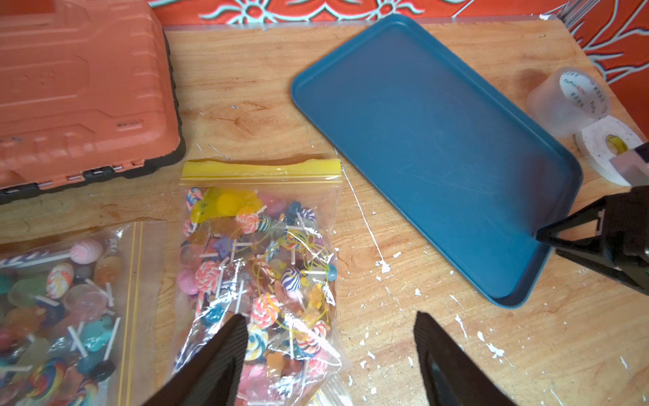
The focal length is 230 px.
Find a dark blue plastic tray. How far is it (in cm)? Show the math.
Pixel: (421, 140)
Endpoints: (345, 42), (551, 248)
Span in pixels = √((551 − 345)² + (248 − 42)²) = 291 px
True span ≈ 39.2 cm
Depth = focal length × true span ÷ span in pixels = 230 × 39.2 ÷ 291 = 31.0 cm
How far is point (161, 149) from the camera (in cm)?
22.4
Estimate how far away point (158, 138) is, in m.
0.214
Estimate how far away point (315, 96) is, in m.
0.319
